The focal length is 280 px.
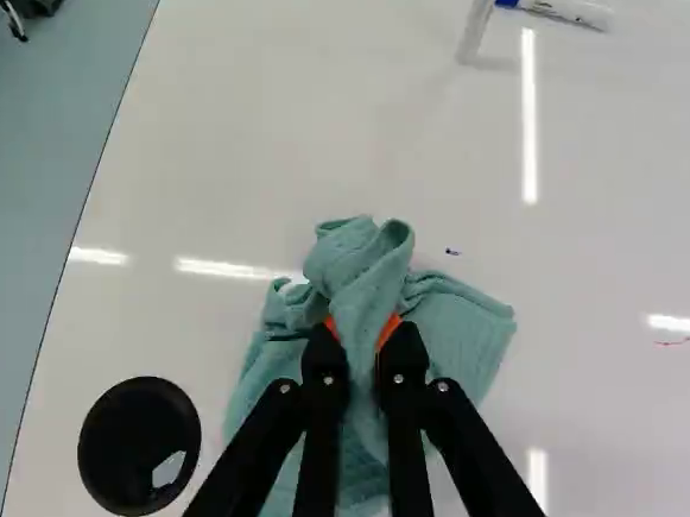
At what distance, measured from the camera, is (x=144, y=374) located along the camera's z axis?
0.698ft

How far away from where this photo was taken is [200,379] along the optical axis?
0.209m

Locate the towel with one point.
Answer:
(460, 328)

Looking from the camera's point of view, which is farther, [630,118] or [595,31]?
[595,31]

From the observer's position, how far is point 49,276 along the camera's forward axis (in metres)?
1.065

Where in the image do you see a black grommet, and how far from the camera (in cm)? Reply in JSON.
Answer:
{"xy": [140, 447], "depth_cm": 19.8}

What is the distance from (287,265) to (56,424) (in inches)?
8.03

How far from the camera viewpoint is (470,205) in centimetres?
23.1

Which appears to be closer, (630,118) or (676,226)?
(676,226)

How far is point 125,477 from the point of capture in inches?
7.63

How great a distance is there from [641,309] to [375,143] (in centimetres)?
25.0

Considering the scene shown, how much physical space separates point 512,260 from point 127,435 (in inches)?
12.24

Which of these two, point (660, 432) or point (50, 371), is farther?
point (50, 371)

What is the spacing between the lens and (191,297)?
0.742 feet

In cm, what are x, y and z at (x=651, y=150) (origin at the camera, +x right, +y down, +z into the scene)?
(27.4, -9.7, 23.4)

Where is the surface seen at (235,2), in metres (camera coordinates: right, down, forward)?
(-0.115, -0.270, 0.309)

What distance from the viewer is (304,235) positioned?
23.3 centimetres

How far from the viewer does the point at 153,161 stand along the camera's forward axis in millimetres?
262

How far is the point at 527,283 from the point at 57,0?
245.6 cm
